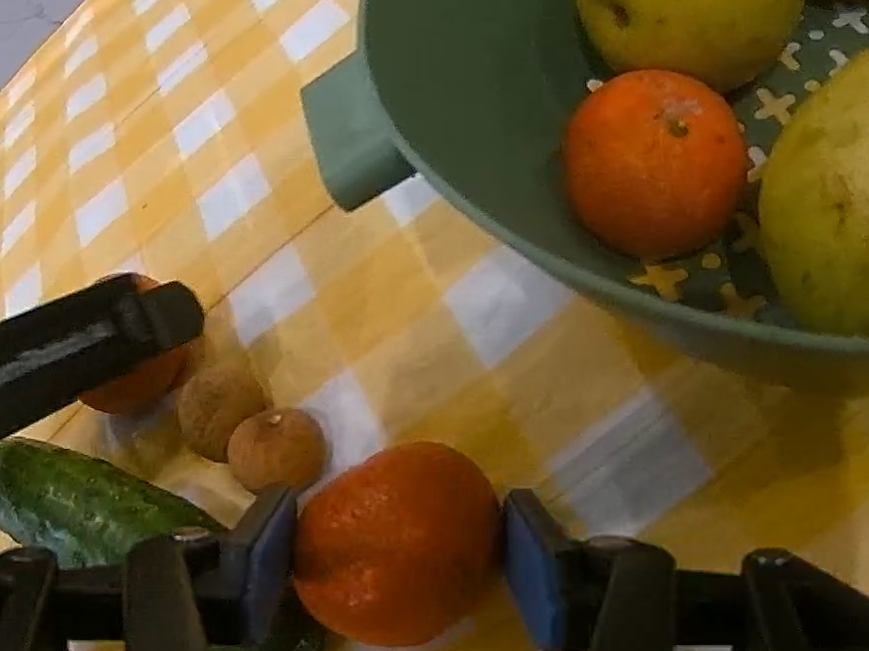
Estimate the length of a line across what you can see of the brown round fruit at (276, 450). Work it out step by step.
Physical size ≈ 2.6 cm
Endpoints: (228, 452), (326, 448)
Apparent size = sqrt((326 - 228)^2 + (452 - 448)^2) = 98 px
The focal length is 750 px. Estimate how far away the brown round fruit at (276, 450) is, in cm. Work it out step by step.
Distance = focal length * physical size / apparent size = 750 * 2.6 / 98 = 19.9 cm
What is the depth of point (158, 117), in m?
0.32
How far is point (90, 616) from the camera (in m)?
0.08
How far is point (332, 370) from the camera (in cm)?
20.8
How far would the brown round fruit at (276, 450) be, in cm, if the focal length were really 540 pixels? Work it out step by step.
Distance = focal length * physical size / apparent size = 540 * 2.6 / 98 = 14.3 cm
